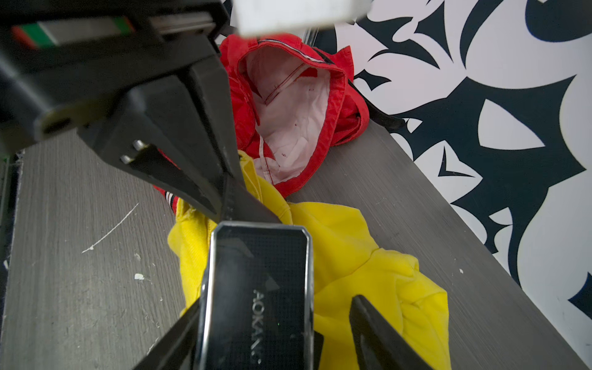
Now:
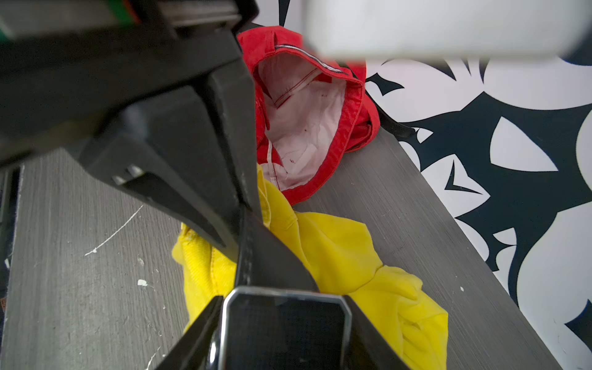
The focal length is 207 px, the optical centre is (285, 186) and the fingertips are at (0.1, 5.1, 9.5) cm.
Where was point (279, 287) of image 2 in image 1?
[253, 221]
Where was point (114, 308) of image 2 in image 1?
[112, 302]
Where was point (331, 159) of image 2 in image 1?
[320, 148]
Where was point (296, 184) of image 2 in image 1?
[289, 177]
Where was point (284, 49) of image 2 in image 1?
[266, 42]
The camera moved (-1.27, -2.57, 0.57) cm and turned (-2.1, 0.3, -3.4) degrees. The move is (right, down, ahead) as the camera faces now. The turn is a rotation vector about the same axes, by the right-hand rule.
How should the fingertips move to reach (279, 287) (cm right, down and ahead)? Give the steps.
Match in image 1: (253, 221)
Lens distortion: small
Without the rotation = (253, 221) rotated by (2.1, -0.3, 3.4) degrees = (250, 211)
Shift in y = 211 - 287 = -76 px
Pixels from centre = 211 - 186 = 25 px
Depth = (focal length * move down - pixels from centre * move ahead) / shift = (207 * (-2.57) - 25 * 0.57) / (-76) = (-531.99 - 14.25) / (-76) = -546.24 / (-76) = 7.2 cm
Right of the camera: about -0.2 cm
Down from the camera: about 3.3 cm
Offset = (right, down, depth) - fingertips = (-0.2, 3.3, 7.2) - (0.1, 5.1, 9.5) = (-0.3, -1.8, -2.3) cm
Between the fingers? no
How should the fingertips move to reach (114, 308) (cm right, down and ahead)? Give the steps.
Match in image 1: (112, 302)
Lens distortion: small
Without the rotation = (112, 302) rotated by (2.1, -0.3, 3.4) degrees = (107, 282)
Shift in y = 282 - 308 = -26 px
Pixels from centre = 282 - 186 = 96 px
Depth = (focal length * move down - pixels from centre * move ahead) / shift = (207 * (-2.57) - 96 * 0.57) / (-26) = (-531.99 - 54.72) / (-26) = -586.71 / (-26) = 22.6 cm
Right of the camera: about -18.6 cm
Down from the camera: about 12.5 cm
Offset = (right, down, depth) - fingertips = (-18.6, 12.5, 22.6) - (0.1, 5.1, 9.5) = (-18.7, 7.4, 13.1) cm
Between the fingers? no
